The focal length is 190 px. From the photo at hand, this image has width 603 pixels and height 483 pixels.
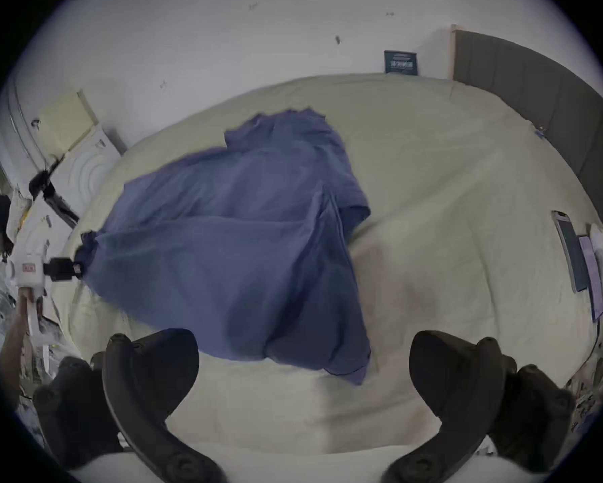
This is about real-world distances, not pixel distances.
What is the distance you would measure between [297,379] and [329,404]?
0.032 metres

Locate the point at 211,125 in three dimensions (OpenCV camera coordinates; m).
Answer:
(-0.279, -0.351, 0.477)

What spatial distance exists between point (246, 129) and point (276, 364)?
14.05 inches

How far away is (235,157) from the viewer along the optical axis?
28.4cm

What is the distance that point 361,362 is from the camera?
119 millimetres

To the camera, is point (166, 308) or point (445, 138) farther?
point (445, 138)

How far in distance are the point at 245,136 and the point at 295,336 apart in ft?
1.051

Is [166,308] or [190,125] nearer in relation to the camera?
[166,308]

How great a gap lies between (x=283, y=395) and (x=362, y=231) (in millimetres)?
163

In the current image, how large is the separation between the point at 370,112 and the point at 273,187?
272 mm

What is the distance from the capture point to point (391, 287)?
0.149m

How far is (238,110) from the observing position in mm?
513

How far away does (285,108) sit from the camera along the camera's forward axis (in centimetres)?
40.5

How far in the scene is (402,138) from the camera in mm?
249

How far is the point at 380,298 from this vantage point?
0.146 metres

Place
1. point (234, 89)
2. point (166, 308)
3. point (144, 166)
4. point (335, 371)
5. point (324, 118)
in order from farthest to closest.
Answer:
point (234, 89)
point (144, 166)
point (324, 118)
point (166, 308)
point (335, 371)

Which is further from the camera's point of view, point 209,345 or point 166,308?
point 166,308

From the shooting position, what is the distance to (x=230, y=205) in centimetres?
23.2

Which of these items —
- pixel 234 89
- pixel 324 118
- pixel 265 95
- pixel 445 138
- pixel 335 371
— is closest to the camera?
pixel 335 371

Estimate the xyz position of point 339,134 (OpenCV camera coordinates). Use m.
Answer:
(0.062, -0.177, 0.282)

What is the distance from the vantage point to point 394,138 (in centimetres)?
25.2

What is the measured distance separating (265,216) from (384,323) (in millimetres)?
159

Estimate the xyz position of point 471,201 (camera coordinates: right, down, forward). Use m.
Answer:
(0.206, -0.048, 0.168)
